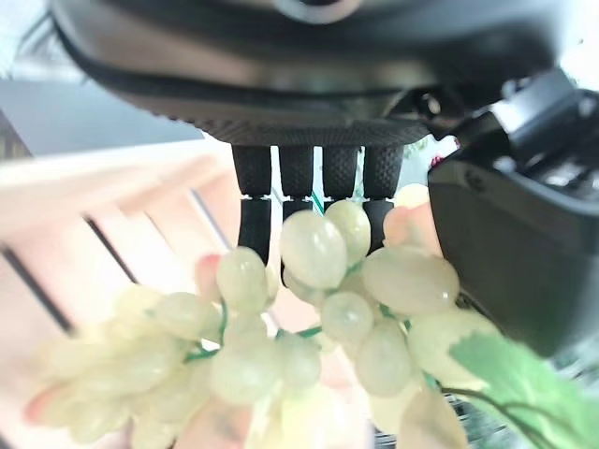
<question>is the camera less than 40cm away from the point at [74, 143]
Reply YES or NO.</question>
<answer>YES</answer>
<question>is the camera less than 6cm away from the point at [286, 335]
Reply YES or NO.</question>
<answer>NO</answer>
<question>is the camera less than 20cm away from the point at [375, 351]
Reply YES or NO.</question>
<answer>YES</answer>
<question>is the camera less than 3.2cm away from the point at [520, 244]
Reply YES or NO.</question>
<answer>NO</answer>
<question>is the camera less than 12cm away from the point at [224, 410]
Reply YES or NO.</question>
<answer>YES</answer>
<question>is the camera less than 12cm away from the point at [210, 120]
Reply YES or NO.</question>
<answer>YES</answer>
